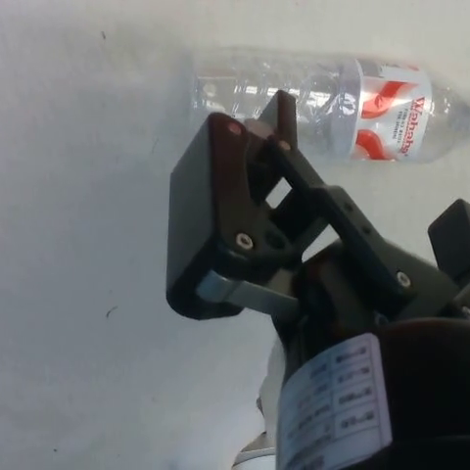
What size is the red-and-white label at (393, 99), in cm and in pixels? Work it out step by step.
True size ~ 6.1 cm
Endpoints: (390, 159), (396, 65)
Size in pixels = sqrt((396 - 390)**2 + (159 - 65)**2) = 94 px
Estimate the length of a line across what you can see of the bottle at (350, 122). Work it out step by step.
True size ~ 6.5 cm
Endpoints: (348, 158), (356, 59)
Size in pixels = sqrt((356 - 348)**2 + (158 - 59)**2) = 99 px
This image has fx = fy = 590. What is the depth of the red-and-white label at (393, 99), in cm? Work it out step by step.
Distance from the camera = focal length * true size / size in pixels = 590 * 6.1 / 94 = 38.3 cm
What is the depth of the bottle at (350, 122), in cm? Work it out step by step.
Distance from the camera = focal length * true size / size in pixels = 590 * 6.5 / 99 = 38.7 cm
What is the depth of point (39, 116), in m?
0.419
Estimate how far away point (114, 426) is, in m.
0.629
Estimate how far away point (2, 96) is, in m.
0.408
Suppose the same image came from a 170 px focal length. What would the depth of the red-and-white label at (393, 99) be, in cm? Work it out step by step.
Distance from the camera = focal length * true size / size in pixels = 170 * 6.1 / 94 = 11.0 cm
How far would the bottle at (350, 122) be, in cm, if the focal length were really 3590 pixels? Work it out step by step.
Distance from the camera = focal length * true size / size in pixels = 3590 * 6.5 / 99 = 235.7 cm
